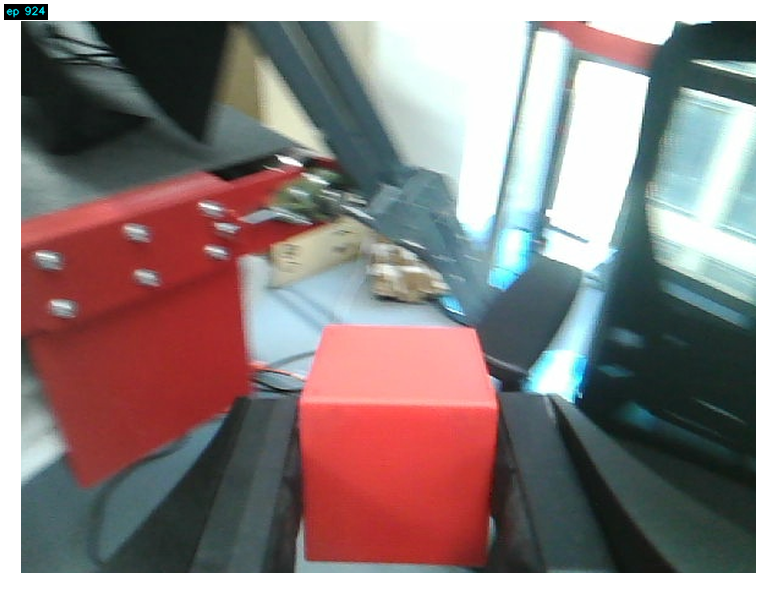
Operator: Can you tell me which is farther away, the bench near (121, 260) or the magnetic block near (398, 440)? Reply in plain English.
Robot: Looking at the bench near (121, 260) and the magnetic block near (398, 440), the one further back is the bench.
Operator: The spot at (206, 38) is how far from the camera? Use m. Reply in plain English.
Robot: The camera's distance to the spot at (206, 38) comes out to 0.608 metres.
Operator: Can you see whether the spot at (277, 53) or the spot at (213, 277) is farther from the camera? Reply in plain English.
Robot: Between the spot at (213, 277) and the spot at (277, 53), the one that lies farther from the camera is the spot at (213, 277).
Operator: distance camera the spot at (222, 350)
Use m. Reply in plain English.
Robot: Looking through the camera, the spot at (222, 350) is about 0.828 metres away.
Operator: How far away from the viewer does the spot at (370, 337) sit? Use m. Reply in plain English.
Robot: From the viewpoint of this photo, the spot at (370, 337) is 0.126 metres away.
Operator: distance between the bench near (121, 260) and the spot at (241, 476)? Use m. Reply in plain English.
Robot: The distance from the bench near (121, 260) to the spot at (241, 476) is 0.518 metres.
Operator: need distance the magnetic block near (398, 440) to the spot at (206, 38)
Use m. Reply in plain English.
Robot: Straight-line distance, the magnetic block near (398, 440) to the spot at (206, 38): 0.613 metres.
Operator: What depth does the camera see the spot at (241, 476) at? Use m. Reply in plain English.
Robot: Relative to the camera, the spot at (241, 476) sits at a depth of 0.084 metres.
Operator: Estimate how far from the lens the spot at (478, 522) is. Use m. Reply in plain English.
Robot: Looking through the camera, the spot at (478, 522) is about 0.105 metres away.
